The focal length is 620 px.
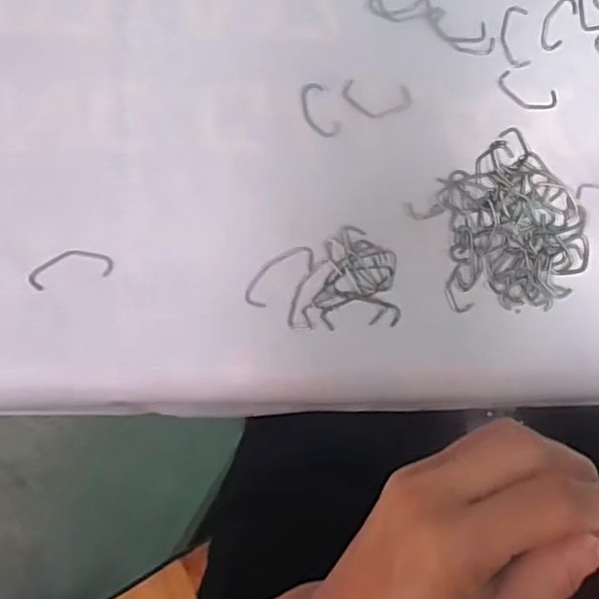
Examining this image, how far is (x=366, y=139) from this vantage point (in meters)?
0.368

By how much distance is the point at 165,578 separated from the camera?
0.560 m

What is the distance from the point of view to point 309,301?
0.369 m

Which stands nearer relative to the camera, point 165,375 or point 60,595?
point 165,375

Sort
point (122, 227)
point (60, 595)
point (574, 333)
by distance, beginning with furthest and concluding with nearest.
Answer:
point (60, 595) → point (122, 227) → point (574, 333)

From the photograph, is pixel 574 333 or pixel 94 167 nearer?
pixel 574 333

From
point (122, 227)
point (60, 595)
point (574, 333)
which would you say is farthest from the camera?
point (60, 595)

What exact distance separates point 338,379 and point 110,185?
0.176 meters

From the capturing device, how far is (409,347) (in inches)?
14.23

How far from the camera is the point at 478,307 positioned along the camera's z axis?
356mm

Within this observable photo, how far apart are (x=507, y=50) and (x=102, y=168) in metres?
0.254

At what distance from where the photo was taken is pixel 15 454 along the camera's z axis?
1.183 meters

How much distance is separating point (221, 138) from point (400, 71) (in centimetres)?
11.6

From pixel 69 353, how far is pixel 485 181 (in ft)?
0.841

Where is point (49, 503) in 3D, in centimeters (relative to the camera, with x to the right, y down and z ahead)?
(-39.4, 32.4, 119.4)

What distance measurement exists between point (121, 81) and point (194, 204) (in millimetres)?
89

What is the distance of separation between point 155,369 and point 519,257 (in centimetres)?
21.9

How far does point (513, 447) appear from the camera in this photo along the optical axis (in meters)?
0.217

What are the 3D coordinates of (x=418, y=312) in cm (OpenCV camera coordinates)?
(7.1, 0.7, 36.1)

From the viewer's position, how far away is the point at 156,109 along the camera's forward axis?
0.385m

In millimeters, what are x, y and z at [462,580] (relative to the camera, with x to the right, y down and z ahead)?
(52, 86, 199)

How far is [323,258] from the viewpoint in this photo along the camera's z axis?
369 mm

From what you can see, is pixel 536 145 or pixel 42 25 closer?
pixel 536 145
